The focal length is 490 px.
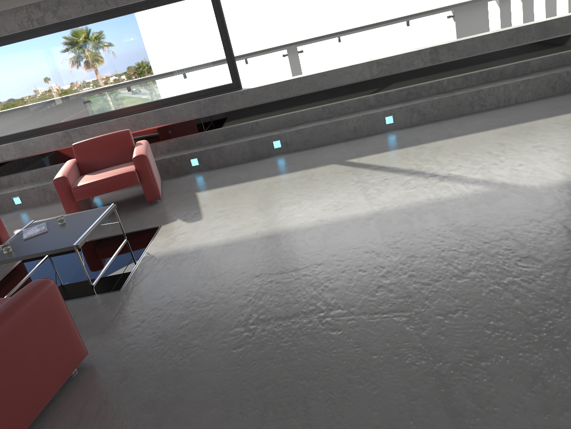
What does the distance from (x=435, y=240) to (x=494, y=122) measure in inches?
128

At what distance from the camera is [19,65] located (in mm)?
7449

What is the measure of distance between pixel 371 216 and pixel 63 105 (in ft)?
18.1

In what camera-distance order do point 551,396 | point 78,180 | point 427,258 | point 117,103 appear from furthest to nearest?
1. point 117,103
2. point 78,180
3. point 427,258
4. point 551,396

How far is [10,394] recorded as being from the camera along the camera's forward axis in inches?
108

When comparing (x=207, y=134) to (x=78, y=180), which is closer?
(x=78, y=180)

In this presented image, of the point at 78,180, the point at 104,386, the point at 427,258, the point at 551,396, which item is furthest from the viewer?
the point at 78,180

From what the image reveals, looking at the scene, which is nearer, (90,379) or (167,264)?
(90,379)

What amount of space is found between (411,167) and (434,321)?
2.85m

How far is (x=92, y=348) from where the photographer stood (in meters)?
3.55

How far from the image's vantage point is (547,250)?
340 centimetres

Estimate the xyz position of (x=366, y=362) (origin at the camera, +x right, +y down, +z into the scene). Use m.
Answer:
(0.45, 0.83, 2.78)

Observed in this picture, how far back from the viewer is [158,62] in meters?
7.40

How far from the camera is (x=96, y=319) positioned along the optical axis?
394cm

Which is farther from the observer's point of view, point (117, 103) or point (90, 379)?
point (117, 103)

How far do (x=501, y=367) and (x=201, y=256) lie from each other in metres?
2.83

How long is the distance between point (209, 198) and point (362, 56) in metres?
5.00

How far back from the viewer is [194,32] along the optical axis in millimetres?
7229

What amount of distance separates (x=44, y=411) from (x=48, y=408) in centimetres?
3

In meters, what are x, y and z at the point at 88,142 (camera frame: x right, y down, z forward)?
(-2.70, -0.99, 6.80)

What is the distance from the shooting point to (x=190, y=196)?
638 cm

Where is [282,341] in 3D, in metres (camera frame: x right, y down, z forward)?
(-0.02, 0.80, 3.13)

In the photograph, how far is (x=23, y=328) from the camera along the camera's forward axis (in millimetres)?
2881
